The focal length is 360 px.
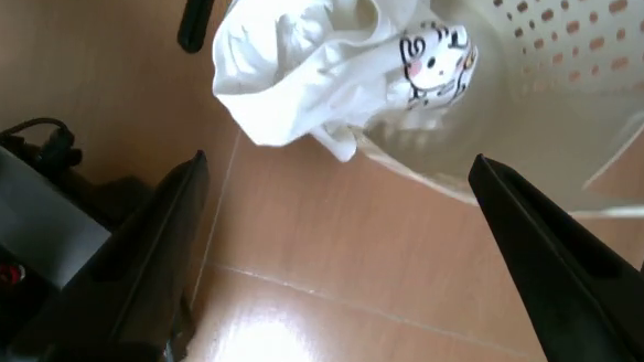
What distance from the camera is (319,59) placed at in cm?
33.3

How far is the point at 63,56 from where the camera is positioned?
682 millimetres

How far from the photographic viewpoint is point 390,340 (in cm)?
70.2

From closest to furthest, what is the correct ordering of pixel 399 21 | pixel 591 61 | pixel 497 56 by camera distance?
pixel 399 21 → pixel 591 61 → pixel 497 56

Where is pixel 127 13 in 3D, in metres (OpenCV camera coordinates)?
(-0.373, -0.320, 0.679)

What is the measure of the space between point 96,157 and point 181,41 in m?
0.279

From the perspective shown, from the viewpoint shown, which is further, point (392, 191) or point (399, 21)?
point (392, 191)

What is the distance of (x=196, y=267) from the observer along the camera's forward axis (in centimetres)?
68.4

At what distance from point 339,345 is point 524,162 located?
47.6 centimetres

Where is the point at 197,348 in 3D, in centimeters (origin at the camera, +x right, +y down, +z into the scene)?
(-24.5, 33.1, 69.7)

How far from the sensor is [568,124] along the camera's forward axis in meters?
0.472

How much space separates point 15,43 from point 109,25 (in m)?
0.189

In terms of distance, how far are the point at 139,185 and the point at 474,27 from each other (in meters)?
0.676

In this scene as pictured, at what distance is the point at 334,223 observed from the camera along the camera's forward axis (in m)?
0.693

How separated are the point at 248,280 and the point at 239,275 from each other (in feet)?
0.067

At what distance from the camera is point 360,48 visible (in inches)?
13.25

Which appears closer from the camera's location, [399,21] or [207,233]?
[399,21]

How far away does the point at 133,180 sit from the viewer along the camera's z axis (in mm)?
686

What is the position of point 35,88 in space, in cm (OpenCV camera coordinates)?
(-55.7, -18.0, 68.3)

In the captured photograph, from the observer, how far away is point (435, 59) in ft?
1.290

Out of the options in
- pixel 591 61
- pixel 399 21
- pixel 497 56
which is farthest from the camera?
pixel 497 56

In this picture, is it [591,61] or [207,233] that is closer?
[591,61]

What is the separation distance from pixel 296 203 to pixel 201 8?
1.320ft
